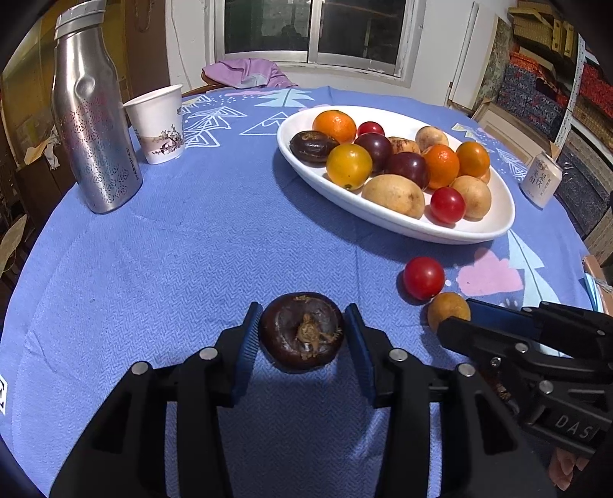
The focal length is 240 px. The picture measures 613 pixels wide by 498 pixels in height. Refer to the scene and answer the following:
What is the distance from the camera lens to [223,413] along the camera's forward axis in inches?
3.52

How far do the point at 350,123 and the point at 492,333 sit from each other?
0.22m

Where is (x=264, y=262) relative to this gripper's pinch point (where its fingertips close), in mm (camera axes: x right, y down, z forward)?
(-24, -28, 17)

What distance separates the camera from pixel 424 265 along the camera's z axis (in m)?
0.13

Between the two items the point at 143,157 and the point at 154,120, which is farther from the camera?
the point at 143,157

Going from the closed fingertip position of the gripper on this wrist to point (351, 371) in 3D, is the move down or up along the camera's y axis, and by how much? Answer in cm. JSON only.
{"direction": "down", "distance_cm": 2.6}

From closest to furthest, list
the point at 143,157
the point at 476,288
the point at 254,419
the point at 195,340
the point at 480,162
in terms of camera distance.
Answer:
1. the point at 254,419
2. the point at 195,340
3. the point at 476,288
4. the point at 480,162
5. the point at 143,157

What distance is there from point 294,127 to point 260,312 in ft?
0.63

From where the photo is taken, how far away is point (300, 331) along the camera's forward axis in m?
0.10

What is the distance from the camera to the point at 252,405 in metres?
0.09

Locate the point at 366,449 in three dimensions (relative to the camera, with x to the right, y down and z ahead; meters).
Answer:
(0.031, 0.095, 0.081)

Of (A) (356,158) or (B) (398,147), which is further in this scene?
(B) (398,147)

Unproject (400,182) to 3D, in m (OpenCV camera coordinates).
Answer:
(0.061, -0.043, 0.134)

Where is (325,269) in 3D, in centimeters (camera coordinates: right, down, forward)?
(1.4, 1.0, 14.7)

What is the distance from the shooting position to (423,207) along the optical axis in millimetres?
139

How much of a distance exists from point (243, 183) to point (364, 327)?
0.529 ft

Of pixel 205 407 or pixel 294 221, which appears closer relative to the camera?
pixel 205 407

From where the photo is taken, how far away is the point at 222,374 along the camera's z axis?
0.07 metres

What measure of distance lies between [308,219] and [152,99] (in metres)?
0.20

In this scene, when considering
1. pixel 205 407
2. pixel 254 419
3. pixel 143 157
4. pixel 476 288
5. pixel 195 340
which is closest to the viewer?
pixel 205 407

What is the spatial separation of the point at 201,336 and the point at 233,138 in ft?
0.79

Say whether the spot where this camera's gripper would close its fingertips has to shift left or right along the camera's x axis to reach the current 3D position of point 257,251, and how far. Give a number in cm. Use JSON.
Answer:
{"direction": "left", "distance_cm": 3.0}

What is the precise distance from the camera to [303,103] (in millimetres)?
353

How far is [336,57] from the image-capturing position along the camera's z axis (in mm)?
1002

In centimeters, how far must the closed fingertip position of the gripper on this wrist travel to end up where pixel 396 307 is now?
5.7

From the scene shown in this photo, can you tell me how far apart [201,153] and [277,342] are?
0.23 m

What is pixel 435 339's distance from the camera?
0.12 meters
